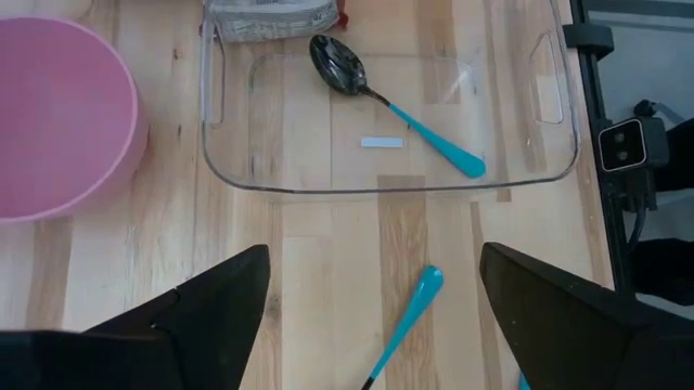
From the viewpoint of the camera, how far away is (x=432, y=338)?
0.313 m

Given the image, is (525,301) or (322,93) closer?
(525,301)

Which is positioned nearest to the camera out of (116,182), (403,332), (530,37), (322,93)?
(116,182)

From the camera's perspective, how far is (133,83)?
0.807ft

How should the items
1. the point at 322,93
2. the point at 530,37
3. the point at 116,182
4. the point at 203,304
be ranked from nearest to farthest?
the point at 203,304
the point at 116,182
the point at 322,93
the point at 530,37

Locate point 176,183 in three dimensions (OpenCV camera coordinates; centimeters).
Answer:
(-15.3, -1.3, 31.1)

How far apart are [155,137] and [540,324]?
33.3 cm

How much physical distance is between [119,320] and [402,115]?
1.023ft

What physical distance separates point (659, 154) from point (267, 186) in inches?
13.97

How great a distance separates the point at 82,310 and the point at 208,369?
29.3 cm

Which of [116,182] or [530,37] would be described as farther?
[530,37]

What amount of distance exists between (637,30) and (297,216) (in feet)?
5.703

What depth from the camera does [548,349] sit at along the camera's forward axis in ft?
0.255

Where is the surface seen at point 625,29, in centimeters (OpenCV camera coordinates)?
(109.5, -67.0, 137.8)

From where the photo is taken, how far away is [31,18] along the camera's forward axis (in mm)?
251

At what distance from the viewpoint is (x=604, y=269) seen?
1.125 ft

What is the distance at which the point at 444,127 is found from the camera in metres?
0.350

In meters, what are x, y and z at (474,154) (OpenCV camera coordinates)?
(0.125, -0.044, 0.349)

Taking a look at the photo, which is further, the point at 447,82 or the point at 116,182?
the point at 447,82

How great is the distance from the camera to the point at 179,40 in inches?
13.17

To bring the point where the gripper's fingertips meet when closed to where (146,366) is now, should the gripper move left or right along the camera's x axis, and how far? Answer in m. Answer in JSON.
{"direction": "left", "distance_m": 0.040}

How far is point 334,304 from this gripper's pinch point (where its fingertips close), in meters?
0.214

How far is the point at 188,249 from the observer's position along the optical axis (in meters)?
0.302

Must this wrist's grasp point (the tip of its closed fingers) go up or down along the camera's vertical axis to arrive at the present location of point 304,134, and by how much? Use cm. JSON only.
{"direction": "up", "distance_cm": 7.9}

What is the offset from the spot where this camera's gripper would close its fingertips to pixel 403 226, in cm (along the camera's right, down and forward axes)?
(4.1, 0.8, 21.8)

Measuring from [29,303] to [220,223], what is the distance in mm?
160

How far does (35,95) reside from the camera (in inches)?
11.36
